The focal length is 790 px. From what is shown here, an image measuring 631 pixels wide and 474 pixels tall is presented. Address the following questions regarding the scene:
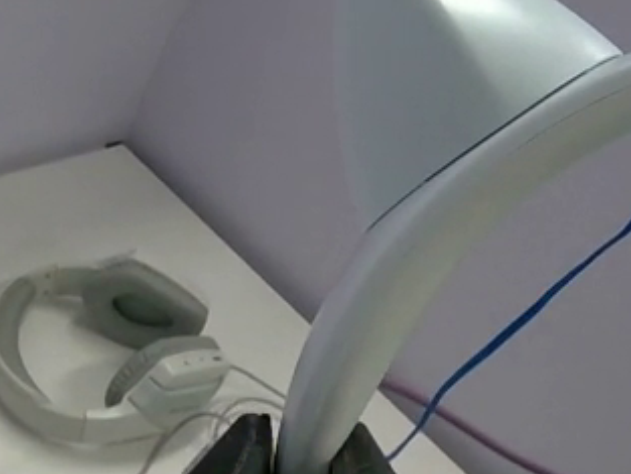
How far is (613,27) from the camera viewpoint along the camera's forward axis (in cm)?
71.1

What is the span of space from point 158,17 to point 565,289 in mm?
530

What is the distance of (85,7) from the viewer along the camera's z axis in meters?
0.806

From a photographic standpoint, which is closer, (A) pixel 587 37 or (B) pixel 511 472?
(A) pixel 587 37

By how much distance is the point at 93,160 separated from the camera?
967 mm

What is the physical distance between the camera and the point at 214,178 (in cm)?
98.1

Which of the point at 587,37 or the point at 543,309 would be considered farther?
the point at 543,309

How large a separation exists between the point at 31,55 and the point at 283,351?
0.395m

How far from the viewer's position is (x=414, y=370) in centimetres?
90.8

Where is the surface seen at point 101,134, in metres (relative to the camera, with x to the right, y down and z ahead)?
(-0.258, -0.122, 0.984)

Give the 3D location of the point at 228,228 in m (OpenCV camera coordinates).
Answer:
(-0.107, -0.008, 0.992)

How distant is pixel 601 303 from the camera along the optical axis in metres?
0.778

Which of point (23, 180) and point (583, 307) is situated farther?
point (23, 180)

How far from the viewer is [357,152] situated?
5.08 inches

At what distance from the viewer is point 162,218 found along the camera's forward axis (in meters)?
0.950

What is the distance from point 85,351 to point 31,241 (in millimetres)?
146
